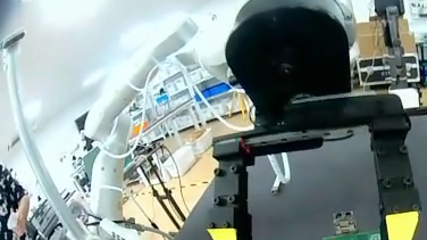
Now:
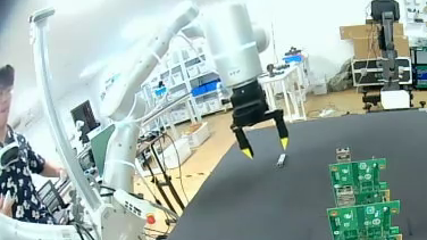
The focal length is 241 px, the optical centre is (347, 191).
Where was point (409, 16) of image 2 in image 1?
[413, 11]
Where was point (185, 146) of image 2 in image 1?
[189, 153]
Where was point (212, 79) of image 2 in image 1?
[216, 83]
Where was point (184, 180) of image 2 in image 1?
[187, 190]
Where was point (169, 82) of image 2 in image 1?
[172, 88]
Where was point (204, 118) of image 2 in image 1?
[209, 124]
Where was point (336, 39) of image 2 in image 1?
hidden
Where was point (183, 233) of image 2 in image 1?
out of view
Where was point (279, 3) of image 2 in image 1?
hidden
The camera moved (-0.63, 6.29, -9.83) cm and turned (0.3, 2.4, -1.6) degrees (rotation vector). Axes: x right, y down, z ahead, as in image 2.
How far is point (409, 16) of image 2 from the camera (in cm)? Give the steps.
Same point in image 1: (413, 11)
Lens distortion: too large to triangulate
Depth by eye ~ 303.3 cm
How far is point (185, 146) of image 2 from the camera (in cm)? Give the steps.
Same point in image 1: (189, 153)
Lens distortion: too large to triangulate
Depth by eye ~ 265.6 cm
